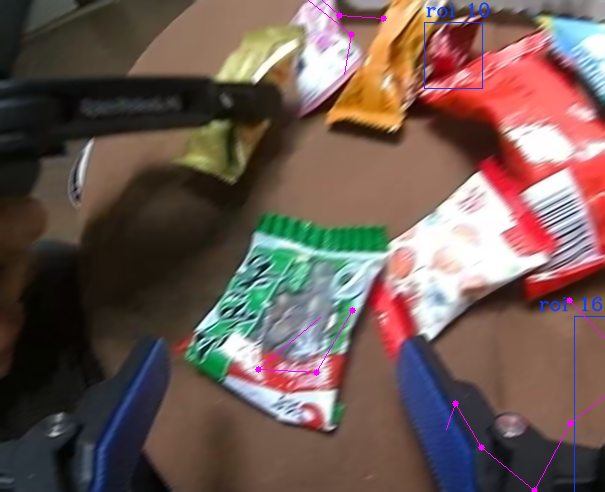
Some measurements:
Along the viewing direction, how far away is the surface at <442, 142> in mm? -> 180
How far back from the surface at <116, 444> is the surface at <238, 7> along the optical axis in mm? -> 278
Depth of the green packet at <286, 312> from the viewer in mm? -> 148
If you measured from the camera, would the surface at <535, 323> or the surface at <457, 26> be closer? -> surface at <535, 323>
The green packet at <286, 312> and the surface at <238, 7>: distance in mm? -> 320
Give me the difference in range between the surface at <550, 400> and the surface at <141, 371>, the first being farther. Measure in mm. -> 22
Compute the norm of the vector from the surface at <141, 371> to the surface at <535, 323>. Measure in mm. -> 120
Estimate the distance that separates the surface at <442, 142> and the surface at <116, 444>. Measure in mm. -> 170
